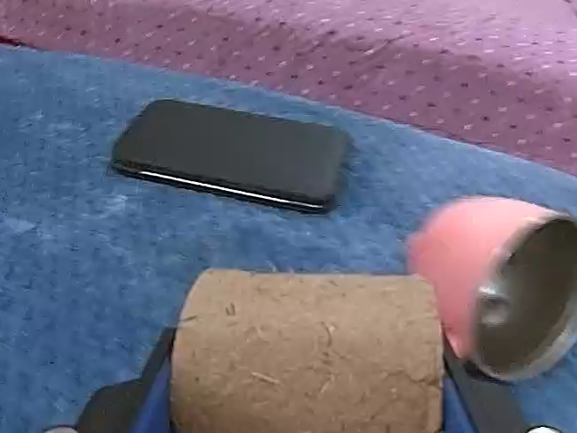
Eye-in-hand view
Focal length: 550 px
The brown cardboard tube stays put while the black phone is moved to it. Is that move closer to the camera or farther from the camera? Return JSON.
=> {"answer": "closer"}
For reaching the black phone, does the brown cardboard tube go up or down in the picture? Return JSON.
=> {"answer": "up"}
